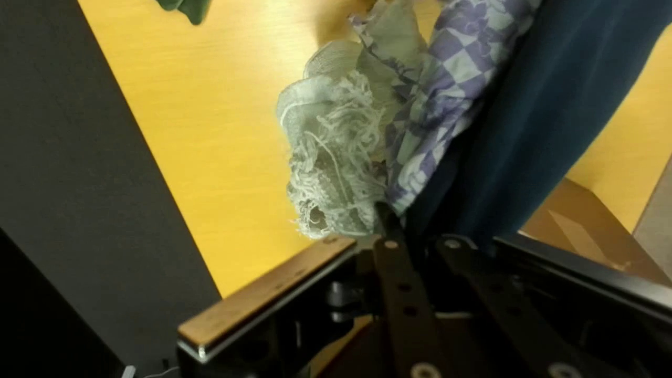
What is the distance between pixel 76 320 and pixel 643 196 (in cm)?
279.4

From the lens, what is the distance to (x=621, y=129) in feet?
2.068

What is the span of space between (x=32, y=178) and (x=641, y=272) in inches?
82.13

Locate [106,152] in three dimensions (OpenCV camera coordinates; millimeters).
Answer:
(-955, -158, 1588)

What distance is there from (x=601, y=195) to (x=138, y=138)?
1550mm

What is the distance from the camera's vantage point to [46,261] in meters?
2.004

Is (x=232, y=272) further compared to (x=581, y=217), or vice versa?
(x=232, y=272)

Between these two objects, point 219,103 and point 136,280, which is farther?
point 136,280

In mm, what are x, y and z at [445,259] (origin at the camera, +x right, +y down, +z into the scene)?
(33, 21, 118)

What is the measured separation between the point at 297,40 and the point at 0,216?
2022 mm

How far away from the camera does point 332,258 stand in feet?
0.387

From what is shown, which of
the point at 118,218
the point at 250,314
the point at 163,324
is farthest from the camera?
the point at 163,324

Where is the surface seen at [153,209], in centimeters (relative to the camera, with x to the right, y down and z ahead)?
(-85.0, 8.5, 177.4)

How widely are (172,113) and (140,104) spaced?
0.164 feet

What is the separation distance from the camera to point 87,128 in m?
1.521

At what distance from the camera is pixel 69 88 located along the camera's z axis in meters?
1.423

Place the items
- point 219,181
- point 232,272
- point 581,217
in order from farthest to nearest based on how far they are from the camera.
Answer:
point 232,272, point 219,181, point 581,217

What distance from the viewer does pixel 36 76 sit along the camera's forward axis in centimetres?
139.7

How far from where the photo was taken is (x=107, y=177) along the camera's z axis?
1.666 m

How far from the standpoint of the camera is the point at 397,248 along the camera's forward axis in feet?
0.402

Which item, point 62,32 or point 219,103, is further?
point 62,32

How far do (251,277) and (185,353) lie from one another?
82.7 cm

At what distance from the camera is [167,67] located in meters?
0.576
